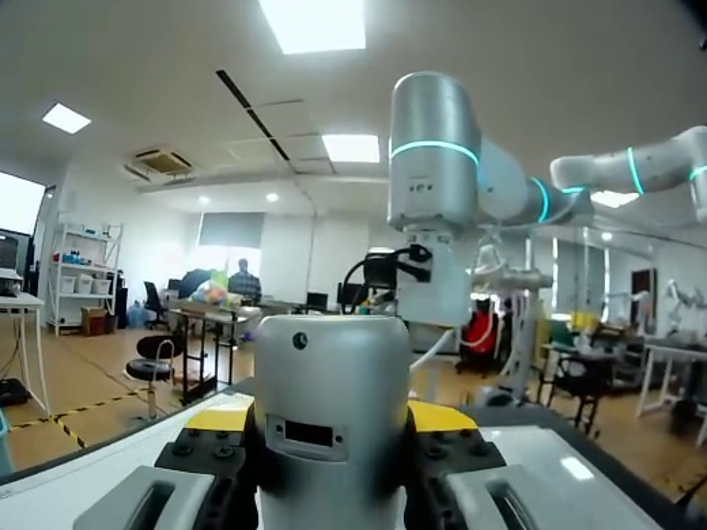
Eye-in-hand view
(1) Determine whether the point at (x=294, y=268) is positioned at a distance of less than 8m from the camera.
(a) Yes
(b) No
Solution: (a) Yes
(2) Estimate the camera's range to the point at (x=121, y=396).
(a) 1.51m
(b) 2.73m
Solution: (a) 1.51m
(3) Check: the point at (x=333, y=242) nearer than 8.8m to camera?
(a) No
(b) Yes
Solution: (b) Yes
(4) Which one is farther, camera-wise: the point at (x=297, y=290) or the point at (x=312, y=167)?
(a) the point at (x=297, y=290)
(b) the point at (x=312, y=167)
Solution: (a) the point at (x=297, y=290)
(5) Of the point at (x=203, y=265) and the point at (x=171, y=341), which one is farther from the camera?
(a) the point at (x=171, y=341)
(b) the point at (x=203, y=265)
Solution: (b) the point at (x=203, y=265)
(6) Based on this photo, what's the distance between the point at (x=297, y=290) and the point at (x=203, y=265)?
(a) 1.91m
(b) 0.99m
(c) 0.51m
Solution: (a) 1.91m
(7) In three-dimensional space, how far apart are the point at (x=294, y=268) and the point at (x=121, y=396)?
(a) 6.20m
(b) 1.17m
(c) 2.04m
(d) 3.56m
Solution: (d) 3.56m
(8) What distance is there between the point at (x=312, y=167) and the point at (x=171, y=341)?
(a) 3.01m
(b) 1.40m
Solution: (a) 3.01m
